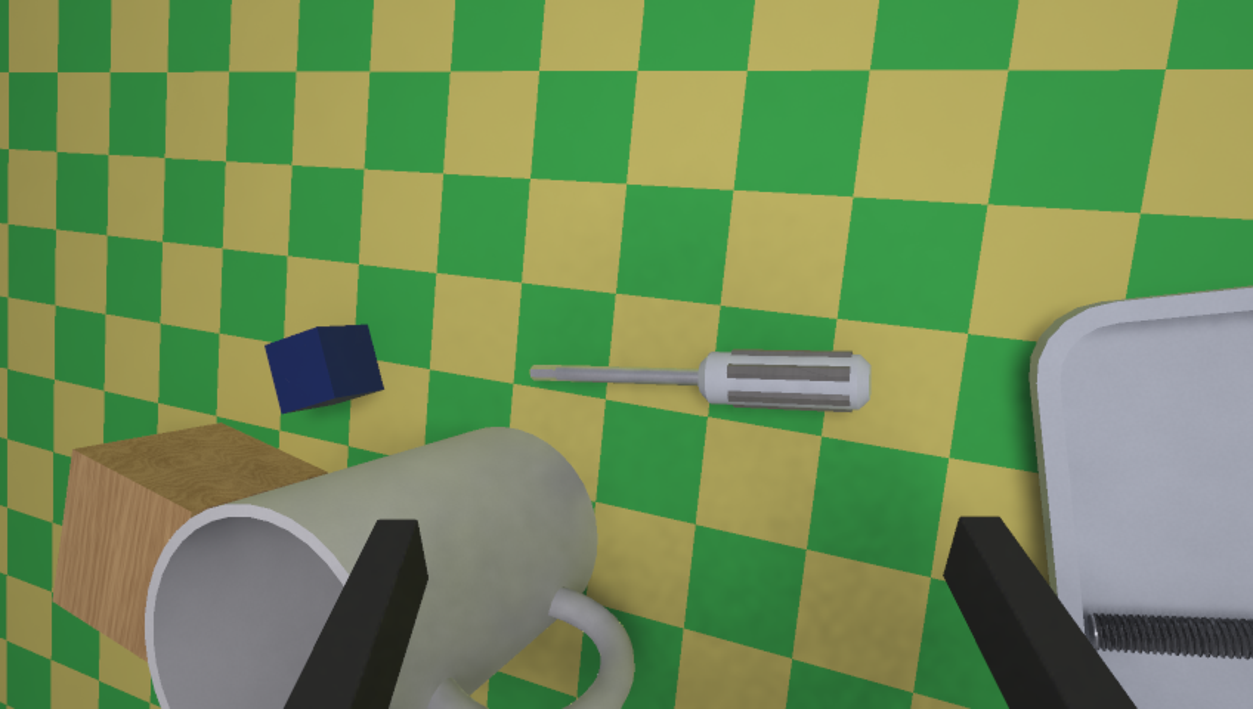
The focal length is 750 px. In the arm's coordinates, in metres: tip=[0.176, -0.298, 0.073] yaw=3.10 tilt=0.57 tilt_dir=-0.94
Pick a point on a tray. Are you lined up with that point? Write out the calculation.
Tray: at (1151, 477)
Going straight down, the gripper lands at: (793, 436)
Gap right in the picture ≈ 0.094 m
Gap up in the picture ≈ -0.005 m
Picture right, in the arm's axes = (cos(yaw), sin(yaw)) = (cos(3.10), sin(3.10)) = (-0.999, 0.042)
Picture up, in the arm's axes = (-sin(yaw), cos(yaw)) = (-0.042, -0.999)
Move = gap right × picture right + gap up × picture up = 0.094 × (-0.999, 0.042) + (-0.005) × (-0.042, -0.999) = (-0.094, 0.009) m
New position = tip + move = (0.176, -0.298) + (-0.094, 0.009) = (0.082, -0.289) m
Length of the move = √((-0.094)² + 0.009²) = 0.094 m
Lined up (within 0.02 m)? 0.094 ≥ 0.02, so no
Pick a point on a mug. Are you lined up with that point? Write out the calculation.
Mug: at (476, 604)
Going straight down, the gripper lands at: (793, 436)
Gap right in the picture ≈ -0.069 m
Gap up in the picture ≈ -0.036 m
Picture right, in the arm's axes = (cos(yaw), sin(yaw)) = (cos(3.10), sin(3.10)) = (-0.999, 0.042)
Picture up, in the arm's axes = (-sin(yaw), cos(yaw)) = (-0.042, -0.999)
Move = gap right × picture right + gap up × picture up = -0.069 × (-0.999, 0.042) + (-0.036) × (-0.042, -0.999) = (0.070, 0.033) m
New position = tip + move = (0.176, -0.298) + (0.070, 0.033) = (0.246, -0.265) m
Length of the move = √(0.070² + 0.033²) = 0.077 m
Lined up (within 0.02 m)? 0.077 ≥ 0.02, so no
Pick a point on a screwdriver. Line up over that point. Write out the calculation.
Screwdriver: at (748, 378)
Going straight down, the gripper lands at: (793, 436)
Gap right in the picture ≈ -0.011 m
Gap up in the picture ≈ 0.020 m
Picture right, in the arm's axes = (cos(yaw), sin(yaw)) = (cos(3.10), sin(3.10)) = (-0.999, 0.042)
Picture up, in the arm's axes = (-sin(yaw), cos(yaw)) = (-0.042, -0.999)
Move = gap right × picture right + gap up × picture up = -0.011 × (-0.999, 0.042) + 0.020 × (-0.042, -0.999) = (0.010, -0.020) m
New position = tip + move = (0.176, -0.298) + (0.010, -0.020) = (0.186, -0.318) m
Length of the move = √(0.010² + (-0.020)²) = 0.022 m
Lined up already (within 0.02 m)? 0.022 ≥ 0.02, so no
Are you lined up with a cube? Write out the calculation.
Cube: at (324, 367)
Going straight down, the gripper lands at: (793, 436)
Gap right in the picture ≈ -0.164 m
Gap up in the picture ≈ 0.018 m
Picture right, in the arm's axes = (cos(yaw), sin(yaw)) = (cos(3.10), sin(3.10)) = (-0.999, 0.042)
Picture up, in the arm's axes = (-sin(yaw), cos(yaw)) = (-0.042, -0.999)
Move = gap right × picture right + gap up × picture up = -0.164 × (-0.999, 0.042) + 0.018 × (-0.042, -0.999) = (0.163, -0.025) m
New position = tip + move = (0.176, -0.298) + (0.163, -0.025) = (0.339, -0.323) m
Length of the move = √(0.163² + (-0.025)²) = 0.165 m
Lined up (within 0.02 m)? 0.165 ≥ 0.02, so no
